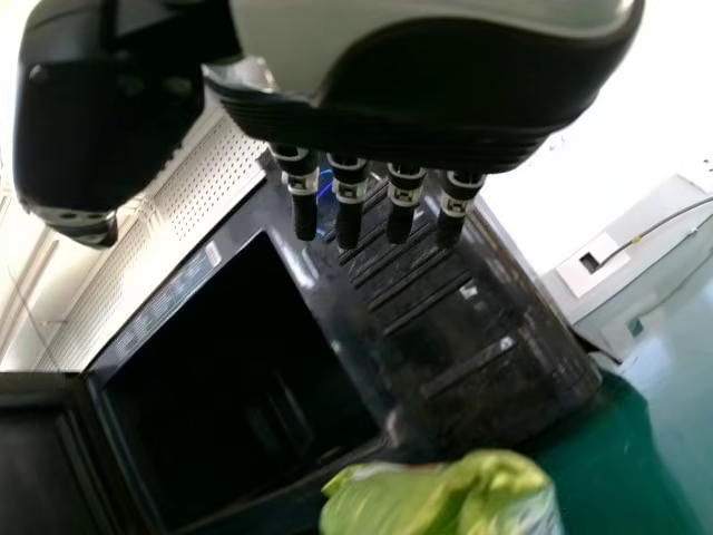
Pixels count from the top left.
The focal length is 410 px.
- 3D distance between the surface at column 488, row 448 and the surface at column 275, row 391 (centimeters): 49
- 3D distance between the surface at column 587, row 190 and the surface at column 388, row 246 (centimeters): 58
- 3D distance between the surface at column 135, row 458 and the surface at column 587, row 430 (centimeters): 44
